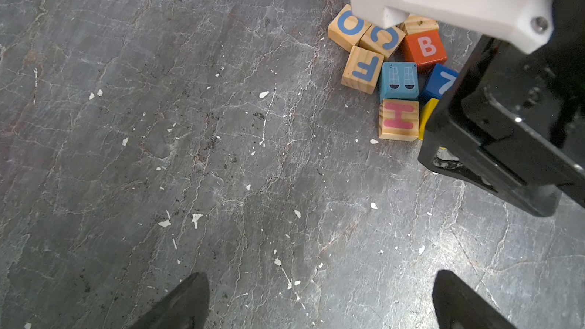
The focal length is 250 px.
The cube at (399, 73) is at a depth of 20.8 centimetres.
To face the cube at (399, 73) head-on, the hand should translate 6.5 centimetres to the right and 4.7 centimetres up.
The in-plane displacement between the gripper axis and the orange block at (423, 50) amounts to 9.0 centimetres to the right and 6.2 centimetres up.
